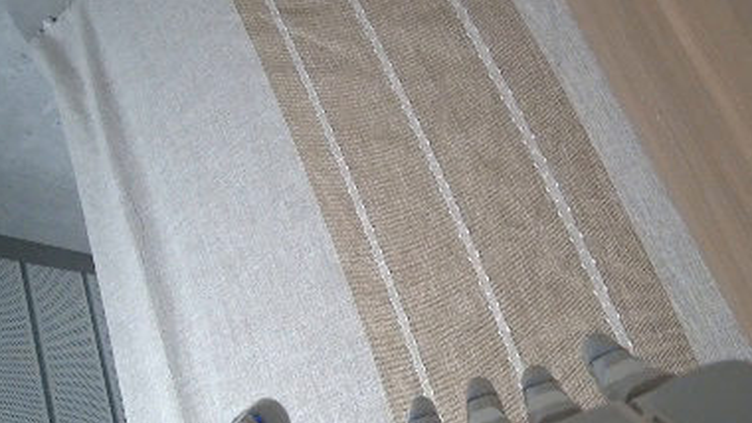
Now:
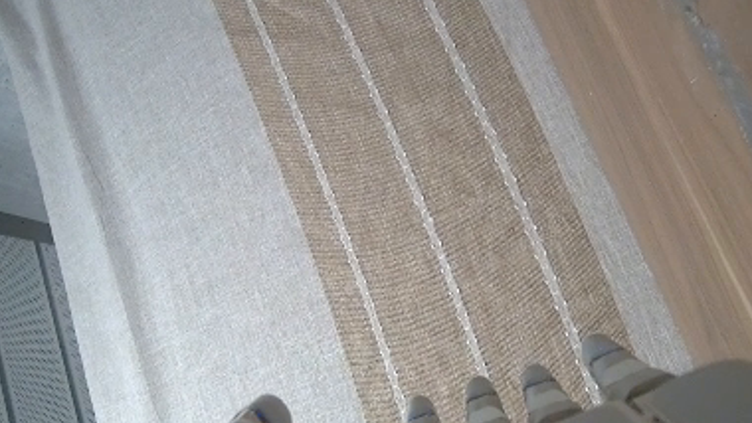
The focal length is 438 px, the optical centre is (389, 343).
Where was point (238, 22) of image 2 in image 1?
[276, 59]
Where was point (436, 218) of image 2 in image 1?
[483, 252]
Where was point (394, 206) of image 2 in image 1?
[437, 240]
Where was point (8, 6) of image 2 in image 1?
[60, 55]
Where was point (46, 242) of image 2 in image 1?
[92, 274]
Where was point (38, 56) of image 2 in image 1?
[85, 100]
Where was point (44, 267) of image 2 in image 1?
[90, 299]
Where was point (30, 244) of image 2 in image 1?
[78, 275]
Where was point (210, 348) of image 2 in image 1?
[247, 388]
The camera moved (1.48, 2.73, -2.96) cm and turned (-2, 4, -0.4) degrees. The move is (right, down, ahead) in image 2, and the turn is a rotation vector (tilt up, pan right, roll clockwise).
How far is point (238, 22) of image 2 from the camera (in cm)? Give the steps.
Same point in image 1: (276, 59)
Lens distortion: small, but non-square pixels can throw off triangulation
Depth ≈ 62.0 cm
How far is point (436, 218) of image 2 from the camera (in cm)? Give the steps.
Same point in image 1: (483, 252)
Lens distortion: small, but non-square pixels can throw off triangulation
Depth ≈ 52.3 cm
